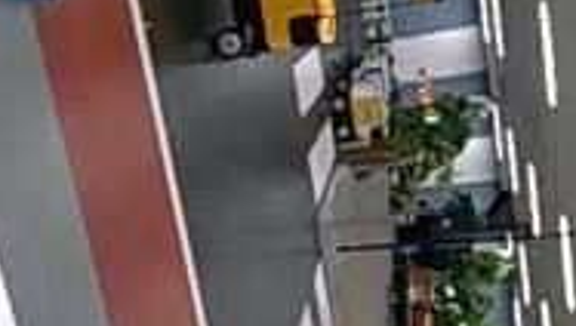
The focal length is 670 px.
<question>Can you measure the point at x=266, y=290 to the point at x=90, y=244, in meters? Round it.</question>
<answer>2.49 m.</answer>
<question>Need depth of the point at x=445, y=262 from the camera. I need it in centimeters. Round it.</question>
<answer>1288 cm.</answer>
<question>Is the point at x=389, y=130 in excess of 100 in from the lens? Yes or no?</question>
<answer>Yes.</answer>
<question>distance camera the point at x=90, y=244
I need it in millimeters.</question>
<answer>2365 mm.</answer>
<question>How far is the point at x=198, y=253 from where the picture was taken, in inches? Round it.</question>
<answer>137 in.</answer>
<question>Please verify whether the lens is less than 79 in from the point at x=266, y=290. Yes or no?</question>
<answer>No.</answer>
